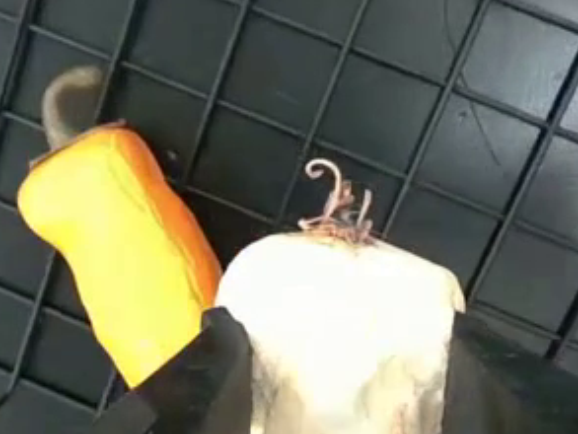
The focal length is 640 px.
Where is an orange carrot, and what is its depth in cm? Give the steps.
Pixel: (109, 251)
Edges: (61, 253), (169, 185)
Span in the image = √((169 − 61)² + (253 − 185)²) = 128 px
Real span ≈ 3.0 cm
Depth = focal length × real span ÷ span in the image = 640 × 3.0 ÷ 128 = 15.0 cm
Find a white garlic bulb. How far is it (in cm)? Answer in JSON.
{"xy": [340, 350], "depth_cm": 9.6}
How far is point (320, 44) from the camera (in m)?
0.169
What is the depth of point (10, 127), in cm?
18.3
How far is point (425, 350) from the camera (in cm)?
9.9
